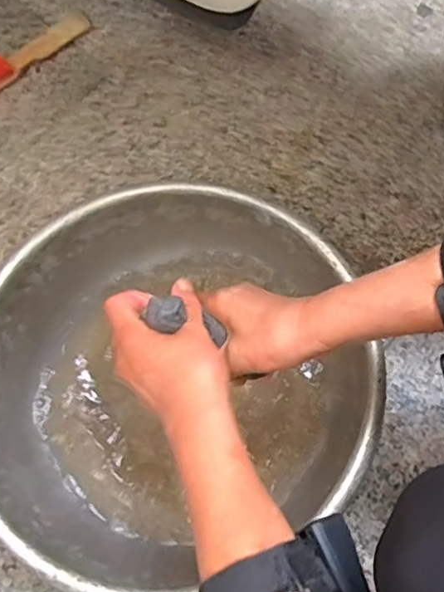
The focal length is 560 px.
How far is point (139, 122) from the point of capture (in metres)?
0.725

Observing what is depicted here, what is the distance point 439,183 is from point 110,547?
0.535 m

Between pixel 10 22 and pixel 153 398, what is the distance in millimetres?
645

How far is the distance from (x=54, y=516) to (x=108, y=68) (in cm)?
55.1

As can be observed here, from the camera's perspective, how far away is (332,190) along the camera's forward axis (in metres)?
0.671

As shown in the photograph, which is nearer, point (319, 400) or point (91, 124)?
point (319, 400)

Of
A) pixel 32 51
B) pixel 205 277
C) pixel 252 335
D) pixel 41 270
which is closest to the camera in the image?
pixel 252 335

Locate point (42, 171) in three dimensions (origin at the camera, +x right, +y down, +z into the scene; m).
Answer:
(-0.219, -0.153, 0.720)

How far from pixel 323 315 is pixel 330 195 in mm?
340

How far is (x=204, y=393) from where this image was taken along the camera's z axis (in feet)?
1.176

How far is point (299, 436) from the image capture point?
55.6 cm

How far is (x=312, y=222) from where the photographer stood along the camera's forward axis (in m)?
0.663

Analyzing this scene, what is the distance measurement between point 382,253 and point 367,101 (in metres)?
0.210

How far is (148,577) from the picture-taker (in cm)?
45.8

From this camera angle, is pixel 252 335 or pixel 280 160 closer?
pixel 252 335

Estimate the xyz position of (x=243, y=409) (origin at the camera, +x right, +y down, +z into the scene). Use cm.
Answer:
(2.3, 11.7, 56.9)

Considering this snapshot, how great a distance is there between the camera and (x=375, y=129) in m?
0.692

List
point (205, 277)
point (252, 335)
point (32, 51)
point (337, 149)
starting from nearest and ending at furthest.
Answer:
point (252, 335) → point (205, 277) → point (337, 149) → point (32, 51)

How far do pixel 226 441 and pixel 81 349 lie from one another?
319mm

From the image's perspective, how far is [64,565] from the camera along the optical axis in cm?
45.1

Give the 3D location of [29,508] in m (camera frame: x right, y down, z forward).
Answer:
(-0.169, 0.188, 0.505)

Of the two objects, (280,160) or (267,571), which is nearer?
(267,571)

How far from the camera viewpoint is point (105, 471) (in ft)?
1.832
